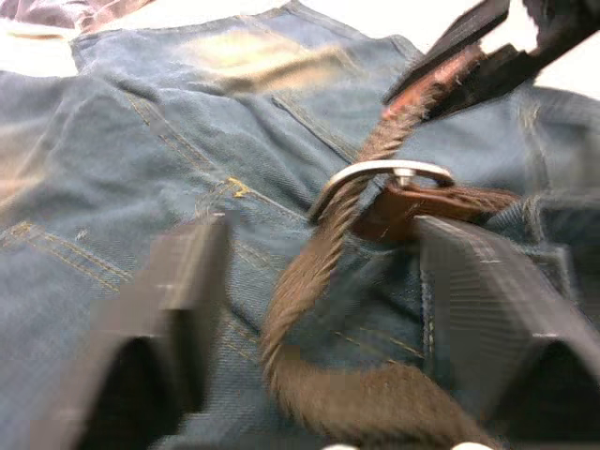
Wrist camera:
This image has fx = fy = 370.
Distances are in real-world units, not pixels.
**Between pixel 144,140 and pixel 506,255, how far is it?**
about 212 mm

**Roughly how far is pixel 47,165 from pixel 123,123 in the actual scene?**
about 50 mm

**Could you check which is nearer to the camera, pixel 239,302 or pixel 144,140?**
pixel 239,302

